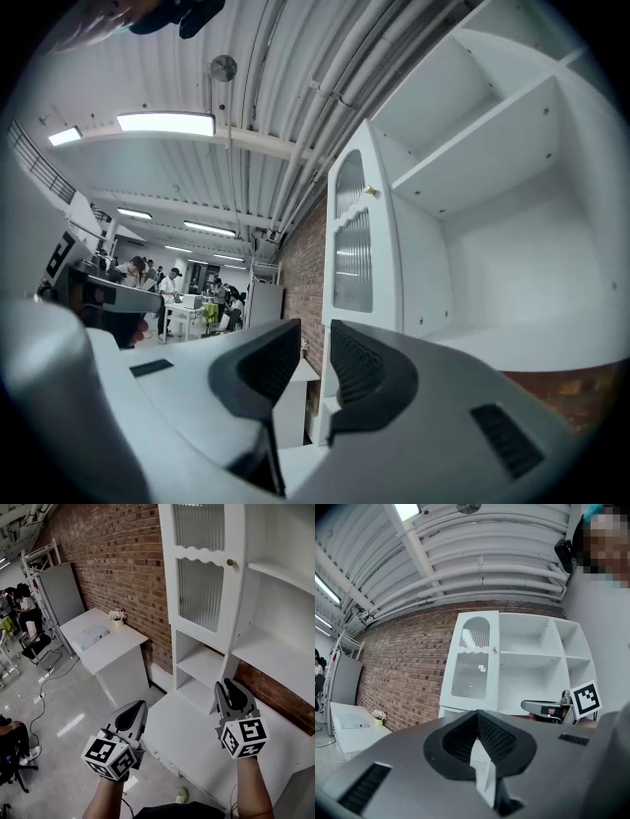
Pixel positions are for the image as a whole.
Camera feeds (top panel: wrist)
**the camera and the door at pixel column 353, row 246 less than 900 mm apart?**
Yes.

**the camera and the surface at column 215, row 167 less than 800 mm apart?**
No.

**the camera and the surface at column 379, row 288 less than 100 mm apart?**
No.

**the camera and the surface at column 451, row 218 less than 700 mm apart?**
Yes.

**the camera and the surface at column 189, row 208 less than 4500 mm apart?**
Yes.

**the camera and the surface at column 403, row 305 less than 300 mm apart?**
Yes.

